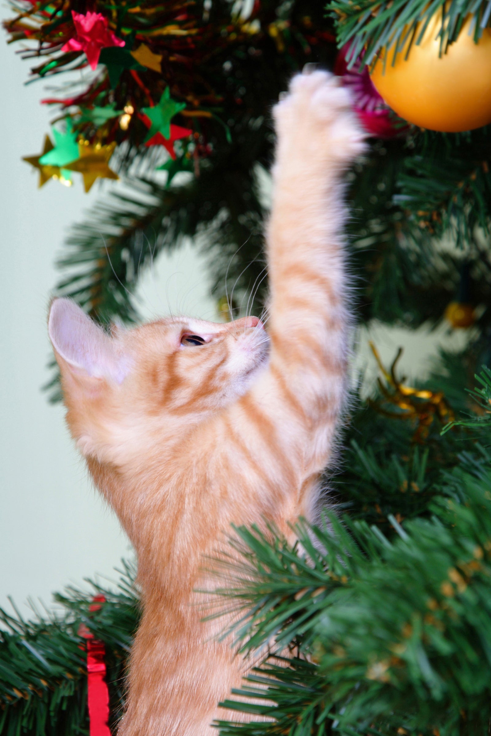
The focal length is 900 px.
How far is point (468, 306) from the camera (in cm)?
55.4
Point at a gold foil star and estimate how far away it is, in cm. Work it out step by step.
Location: (93, 162)
Opposite edges: (83, 182), (113, 142)
Apparent size = √((113 - 83)² + (182 - 142)²) = 50 px
Real size ≈ 2.3 cm
Distance = focal length × real size / apparent size = 900 × 2.3 / 50 = 41.4 cm
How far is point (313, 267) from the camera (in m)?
0.353
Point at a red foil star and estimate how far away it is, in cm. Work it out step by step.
Location: (91, 36)
Opposite edges: (74, 10), (100, 53)
Apparent size = √((100 - 74)² + (53 - 10)²) = 50 px
Real size ≈ 2.0 cm
Distance = focal length × real size / apparent size = 900 × 2.0 / 50 = 36.0 cm
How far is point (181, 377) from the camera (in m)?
0.414
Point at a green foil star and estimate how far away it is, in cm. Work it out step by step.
Location: (163, 115)
Opposite edges: (146, 142), (169, 90)
Apparent size = √((169 - 146)² + (142 - 90)²) = 57 px
Real size ≈ 2.4 cm
Distance = focal length × real size / apparent size = 900 × 2.4 / 57 = 37.9 cm
